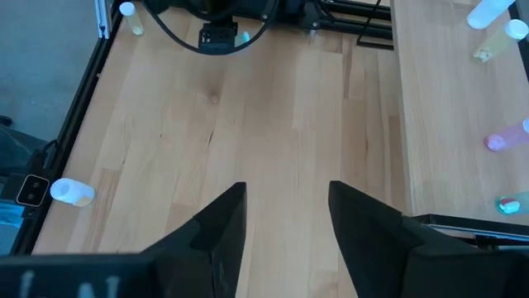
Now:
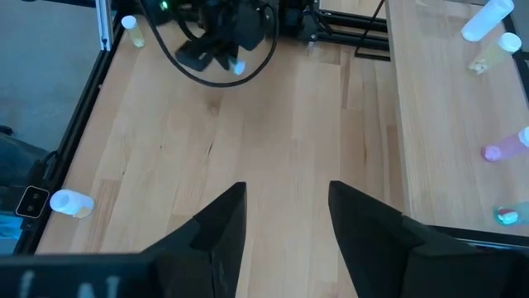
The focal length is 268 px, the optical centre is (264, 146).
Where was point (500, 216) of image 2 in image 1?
[501, 205]
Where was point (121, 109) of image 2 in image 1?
[120, 98]
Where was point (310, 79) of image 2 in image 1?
[311, 68]
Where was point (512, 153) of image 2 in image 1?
[515, 142]
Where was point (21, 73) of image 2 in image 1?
[19, 63]
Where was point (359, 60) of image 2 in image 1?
[362, 48]
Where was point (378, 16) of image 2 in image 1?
[381, 3]
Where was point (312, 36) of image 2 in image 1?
[314, 24]
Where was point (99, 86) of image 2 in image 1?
[98, 75]
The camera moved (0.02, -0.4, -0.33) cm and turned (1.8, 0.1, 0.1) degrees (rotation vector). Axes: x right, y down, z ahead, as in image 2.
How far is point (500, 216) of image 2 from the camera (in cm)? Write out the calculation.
Match in image 1: (501, 205)
Lens distortion: small
Corrected for the turn = (501, 205) rotated by (-1.8, -0.1, -0.1) degrees = (502, 213)
Parallax in y = 213 − 216 = -3 px, too small to triangulate
Depth by eye ≈ 32.1 cm
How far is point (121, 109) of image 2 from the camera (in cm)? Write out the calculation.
Match in image 1: (120, 98)
Lens distortion: small
Corrected for the turn = (120, 98) rotated by (-1.8, -0.1, -0.1) degrees = (120, 107)
Parallax in y = 107 − 109 = -2 px, too small to triangulate
Depth by eye ≈ 50.6 cm
